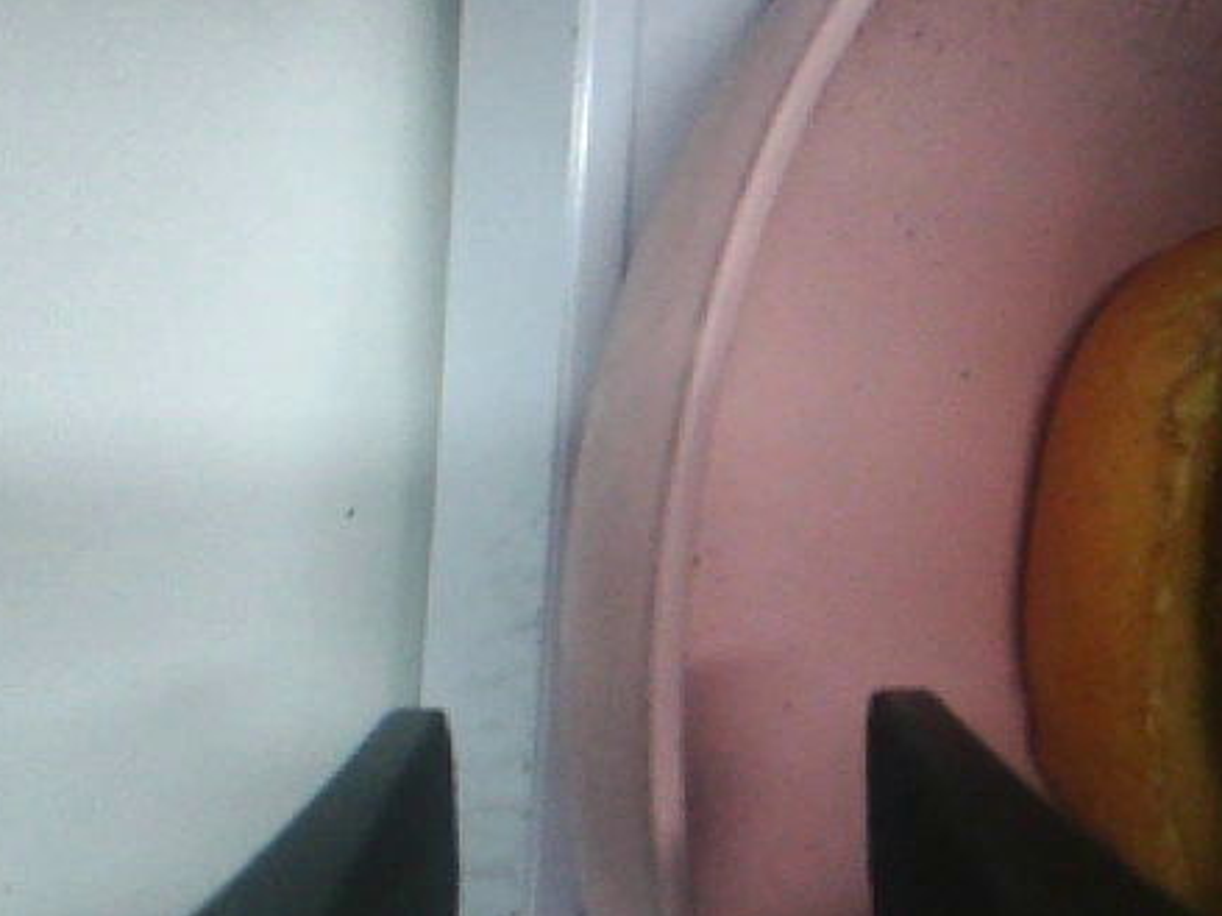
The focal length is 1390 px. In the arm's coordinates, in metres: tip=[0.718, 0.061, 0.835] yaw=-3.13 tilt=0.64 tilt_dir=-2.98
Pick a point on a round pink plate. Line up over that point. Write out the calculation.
Round pink plate: pixel (875, 377)
Where the gripper would land: (640, 787)
Gap right in the picture ≈ 0.067 m
Gap up in the picture ≈ 0.020 m
Picture right, in the arm's axes = (cos(yaw), sin(yaw)) = (cos(-3.13), sin(-3.13)) = (-1.000, -0.012)
Picture up, in the arm's axes = (-sin(yaw), cos(yaw)) = (0.012, -1.000)
Move = gap right × picture right + gap up × picture up = 0.067 × (-1.000, -0.012) + 0.020 × (0.012, -1.000) = (-0.067, -0.021) m
Target = tip + move = (0.718, 0.061) + (-0.067, -0.021) = (0.651, 0.040) m
Length of the move = √((-0.067)² + (-0.021)²) = 0.070 m
Lined up before moving (within 0.02 m)? 0.070 ≥ 0.02, so no
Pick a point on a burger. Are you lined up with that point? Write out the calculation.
Burger: pixel (1209, 622)
Where the gripper would land: (640, 787)
Gap right in the picture ≈ 0.093 m
Gap up in the picture ≈ -0.008 m, ignoring height (the point only appears above the landing spot because of the viewpoint)
Picture right, in the arm's axes = (cos(yaw), sin(yaw)) = (cos(-3.13), sin(-3.13)) = (-1.000, -0.012)
Picture up, in the arm's axes = (-sin(yaw), cos(yaw)) = (0.012, -1.000)
Move = gap right × picture right + gap up × picture up = 0.093 × (-1.000, -0.012) + (-0.008) × (0.012, -1.000) = (-0.093, 0.007) m
Target = tip + move = (0.718, 0.061) + (-0.093, 0.007) = (0.625, 0.068) m
Length of the move = √((-0.093)² + 0.007²) = 0.093 m
Lined up (within 0.02 m)? 0.093 ≥ 0.02, so no
